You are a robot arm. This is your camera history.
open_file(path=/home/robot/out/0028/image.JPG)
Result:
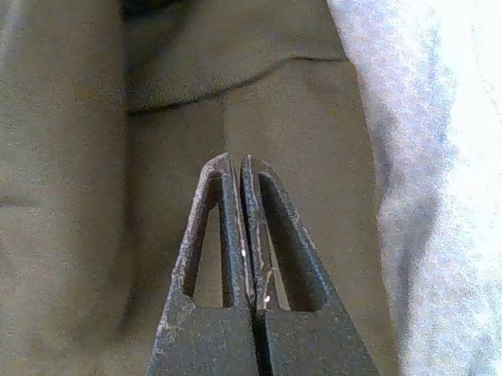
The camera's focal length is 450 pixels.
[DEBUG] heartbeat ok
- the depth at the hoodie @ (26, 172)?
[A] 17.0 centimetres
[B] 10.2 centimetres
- [A] 17.0 centimetres
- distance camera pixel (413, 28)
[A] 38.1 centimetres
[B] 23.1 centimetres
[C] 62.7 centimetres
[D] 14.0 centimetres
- [B] 23.1 centimetres
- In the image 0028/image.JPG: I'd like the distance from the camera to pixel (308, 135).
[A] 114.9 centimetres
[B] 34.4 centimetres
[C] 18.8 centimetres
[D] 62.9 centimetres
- [C] 18.8 centimetres
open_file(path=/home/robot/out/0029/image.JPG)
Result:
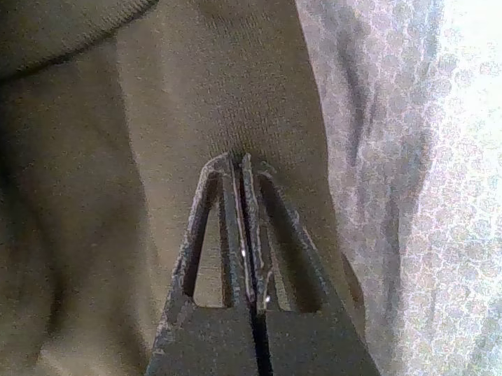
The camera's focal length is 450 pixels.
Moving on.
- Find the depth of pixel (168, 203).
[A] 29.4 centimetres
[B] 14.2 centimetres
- [B] 14.2 centimetres
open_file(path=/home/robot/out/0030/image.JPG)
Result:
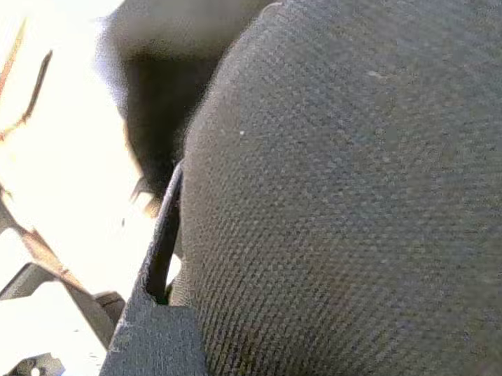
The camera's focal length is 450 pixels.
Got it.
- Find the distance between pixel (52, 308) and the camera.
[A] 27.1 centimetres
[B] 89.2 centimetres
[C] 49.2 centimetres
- [C] 49.2 centimetres
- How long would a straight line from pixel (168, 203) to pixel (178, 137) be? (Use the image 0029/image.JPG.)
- 2.3 centimetres.
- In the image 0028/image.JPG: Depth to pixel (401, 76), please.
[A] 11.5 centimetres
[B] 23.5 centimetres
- [B] 23.5 centimetres
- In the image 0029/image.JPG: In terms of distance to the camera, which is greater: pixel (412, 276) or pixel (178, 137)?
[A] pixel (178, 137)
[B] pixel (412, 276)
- [B] pixel (412, 276)
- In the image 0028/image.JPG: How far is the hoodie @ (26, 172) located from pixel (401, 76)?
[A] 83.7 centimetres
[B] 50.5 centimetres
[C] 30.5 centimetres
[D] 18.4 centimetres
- [D] 18.4 centimetres
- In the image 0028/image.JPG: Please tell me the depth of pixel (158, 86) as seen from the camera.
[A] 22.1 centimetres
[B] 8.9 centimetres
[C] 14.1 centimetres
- [A] 22.1 centimetres
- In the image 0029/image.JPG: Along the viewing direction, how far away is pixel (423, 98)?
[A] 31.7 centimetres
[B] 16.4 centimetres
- [B] 16.4 centimetres
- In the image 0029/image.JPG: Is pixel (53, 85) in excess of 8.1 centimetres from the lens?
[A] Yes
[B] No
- [A] Yes
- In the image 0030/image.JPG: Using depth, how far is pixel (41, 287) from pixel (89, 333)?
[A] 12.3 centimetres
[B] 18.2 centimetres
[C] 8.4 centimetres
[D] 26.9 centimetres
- [C] 8.4 centimetres
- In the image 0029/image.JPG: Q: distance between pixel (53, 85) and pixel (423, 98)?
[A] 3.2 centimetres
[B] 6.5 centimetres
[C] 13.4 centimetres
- [C] 13.4 centimetres
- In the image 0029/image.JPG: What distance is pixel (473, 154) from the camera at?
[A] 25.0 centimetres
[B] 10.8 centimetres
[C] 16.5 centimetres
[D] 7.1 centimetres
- [C] 16.5 centimetres
